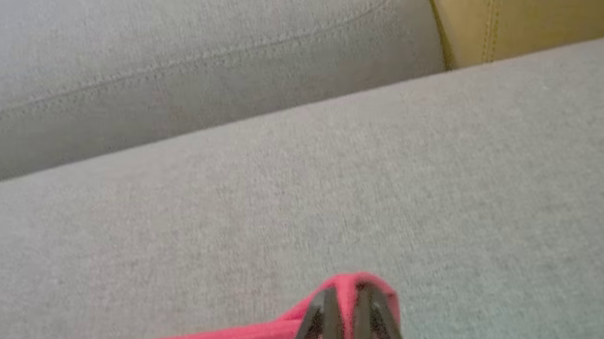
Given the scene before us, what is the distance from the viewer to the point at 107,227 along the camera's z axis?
0.216 meters

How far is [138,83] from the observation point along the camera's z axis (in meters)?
0.382

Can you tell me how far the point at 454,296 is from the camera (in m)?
0.153

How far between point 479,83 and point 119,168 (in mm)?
185

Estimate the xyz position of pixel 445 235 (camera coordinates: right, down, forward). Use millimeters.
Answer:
(53, 24, 172)

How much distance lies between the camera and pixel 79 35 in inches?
15.80

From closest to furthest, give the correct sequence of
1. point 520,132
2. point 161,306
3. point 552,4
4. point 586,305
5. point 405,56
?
point 586,305 < point 161,306 < point 520,132 < point 552,4 < point 405,56

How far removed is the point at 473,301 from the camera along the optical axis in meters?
0.150

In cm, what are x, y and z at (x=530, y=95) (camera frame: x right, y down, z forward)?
(10.8, -3.5, 22.7)

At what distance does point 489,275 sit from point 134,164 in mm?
179

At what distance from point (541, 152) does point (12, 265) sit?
231 millimetres

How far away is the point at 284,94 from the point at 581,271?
275mm

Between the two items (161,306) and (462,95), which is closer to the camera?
(161,306)

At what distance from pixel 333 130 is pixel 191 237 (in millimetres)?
85

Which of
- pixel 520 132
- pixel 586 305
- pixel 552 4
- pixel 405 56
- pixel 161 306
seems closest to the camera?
pixel 586 305

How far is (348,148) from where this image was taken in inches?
8.74

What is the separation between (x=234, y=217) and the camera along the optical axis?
8.00 inches

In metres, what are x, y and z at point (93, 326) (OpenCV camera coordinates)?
(-0.078, 0.059, 0.176)

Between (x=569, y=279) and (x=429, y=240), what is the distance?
4.9cm

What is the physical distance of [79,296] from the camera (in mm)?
189

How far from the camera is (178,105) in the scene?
38.7 centimetres

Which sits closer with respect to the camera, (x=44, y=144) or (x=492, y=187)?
(x=492, y=187)

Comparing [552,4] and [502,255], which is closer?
[502,255]
